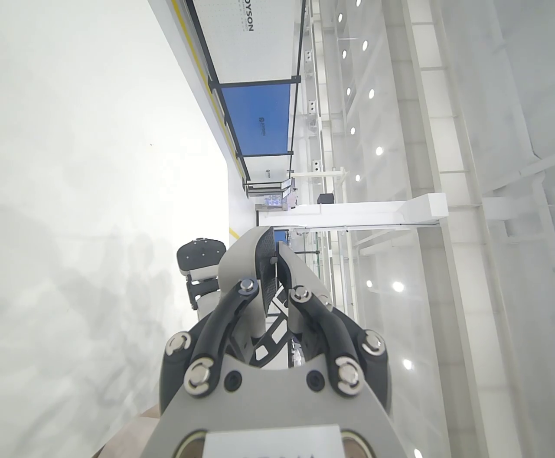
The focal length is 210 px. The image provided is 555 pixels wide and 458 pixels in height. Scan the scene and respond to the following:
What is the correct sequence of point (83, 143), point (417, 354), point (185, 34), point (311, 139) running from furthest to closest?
point (311, 139) → point (417, 354) → point (185, 34) → point (83, 143)

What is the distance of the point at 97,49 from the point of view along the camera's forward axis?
0.196 metres

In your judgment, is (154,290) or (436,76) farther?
(436,76)

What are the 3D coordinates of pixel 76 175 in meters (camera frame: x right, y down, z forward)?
(-0.184, -0.061, 0.178)

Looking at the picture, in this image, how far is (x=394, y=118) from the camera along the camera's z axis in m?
3.705

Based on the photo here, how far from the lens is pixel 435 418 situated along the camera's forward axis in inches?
119.37

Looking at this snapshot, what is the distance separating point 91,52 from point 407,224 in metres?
4.288

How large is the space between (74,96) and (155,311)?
0.853ft

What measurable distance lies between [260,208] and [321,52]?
447.1 centimetres

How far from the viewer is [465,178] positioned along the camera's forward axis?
2.899 m

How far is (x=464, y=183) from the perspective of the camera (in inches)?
114.31

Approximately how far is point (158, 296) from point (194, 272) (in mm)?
122

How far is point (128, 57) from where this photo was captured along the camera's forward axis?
0.789 feet

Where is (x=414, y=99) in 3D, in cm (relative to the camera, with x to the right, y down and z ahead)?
(254.3, -260.2, 351.7)

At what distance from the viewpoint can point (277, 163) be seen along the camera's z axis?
11.195 feet

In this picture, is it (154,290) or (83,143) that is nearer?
(83,143)

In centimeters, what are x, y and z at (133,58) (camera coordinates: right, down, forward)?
(-18.6, -24.1, 25.0)

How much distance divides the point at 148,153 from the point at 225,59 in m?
2.227

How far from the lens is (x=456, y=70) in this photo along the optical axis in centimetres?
277.9

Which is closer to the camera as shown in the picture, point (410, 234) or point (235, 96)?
point (235, 96)

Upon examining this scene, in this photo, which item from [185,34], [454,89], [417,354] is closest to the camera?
[185,34]

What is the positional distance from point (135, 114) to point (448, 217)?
3.913 metres

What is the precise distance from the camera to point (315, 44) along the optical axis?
482.7cm
